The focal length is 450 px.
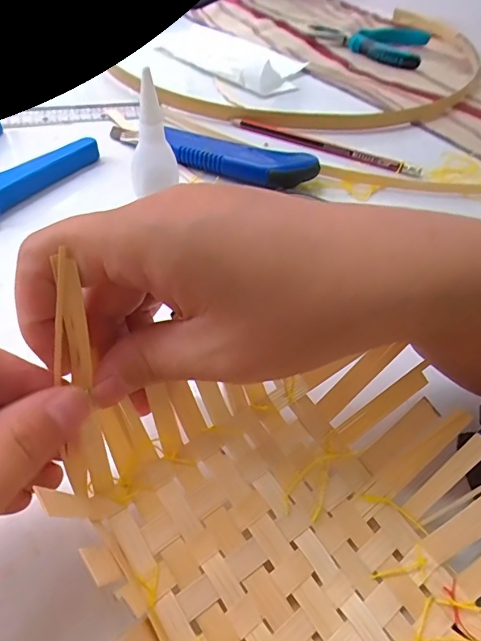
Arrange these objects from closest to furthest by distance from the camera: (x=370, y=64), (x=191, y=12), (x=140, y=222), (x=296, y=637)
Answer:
(x=140, y=222), (x=296, y=637), (x=370, y=64), (x=191, y=12)

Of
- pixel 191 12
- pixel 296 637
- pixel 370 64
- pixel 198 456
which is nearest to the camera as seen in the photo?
pixel 296 637

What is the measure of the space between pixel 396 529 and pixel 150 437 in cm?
10.4

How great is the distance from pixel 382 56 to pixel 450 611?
0.544m

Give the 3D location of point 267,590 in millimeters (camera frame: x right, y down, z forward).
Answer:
(10, 97, 162)

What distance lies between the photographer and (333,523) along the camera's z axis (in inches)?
7.08

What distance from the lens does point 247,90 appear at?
17.65 inches

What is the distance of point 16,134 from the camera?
373mm

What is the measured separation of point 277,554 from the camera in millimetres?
169

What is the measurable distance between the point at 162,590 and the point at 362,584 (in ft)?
0.241

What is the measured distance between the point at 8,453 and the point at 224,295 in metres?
0.075

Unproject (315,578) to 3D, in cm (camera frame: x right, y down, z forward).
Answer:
(2.8, 9.6, 16.7)

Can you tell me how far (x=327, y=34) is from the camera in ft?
1.814

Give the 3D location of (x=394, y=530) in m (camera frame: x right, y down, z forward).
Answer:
(0.061, 0.083, 0.180)

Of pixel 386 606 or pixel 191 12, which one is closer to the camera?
pixel 386 606

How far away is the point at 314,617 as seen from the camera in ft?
0.526

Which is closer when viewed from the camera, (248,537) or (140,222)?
(140,222)

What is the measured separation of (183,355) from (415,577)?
0.402ft

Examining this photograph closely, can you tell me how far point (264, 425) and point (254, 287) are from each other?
90 mm

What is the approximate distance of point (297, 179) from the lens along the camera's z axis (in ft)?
1.103

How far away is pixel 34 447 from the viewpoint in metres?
0.134

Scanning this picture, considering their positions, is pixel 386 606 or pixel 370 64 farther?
pixel 370 64

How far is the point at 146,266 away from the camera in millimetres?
130
